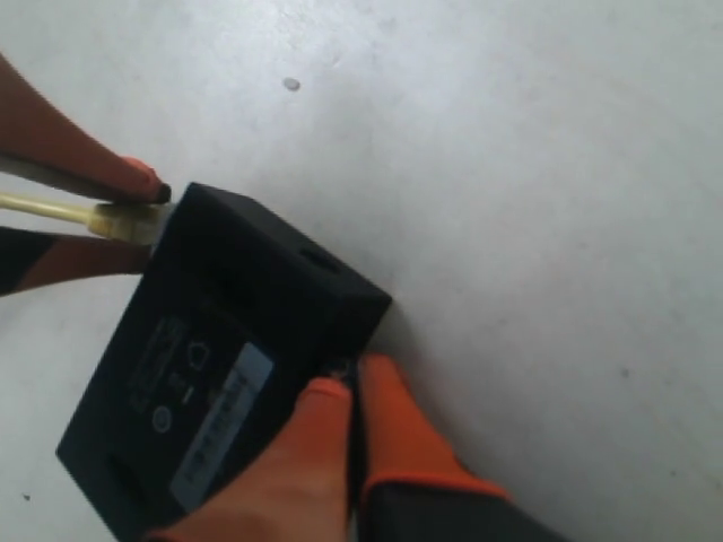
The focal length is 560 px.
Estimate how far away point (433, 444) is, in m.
0.082
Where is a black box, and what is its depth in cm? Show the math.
Pixel: (242, 305)
Opposite edges: (101, 515), (300, 233)
Size in the image = √((300 − 101)² + (515 − 233)²) = 345 px
True size ≈ 8.1 cm
Distance from the camera = focal length × true size / size in the image = 560 × 8.1 / 345 = 13.1 cm
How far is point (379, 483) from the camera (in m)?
0.072
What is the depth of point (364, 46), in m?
0.146
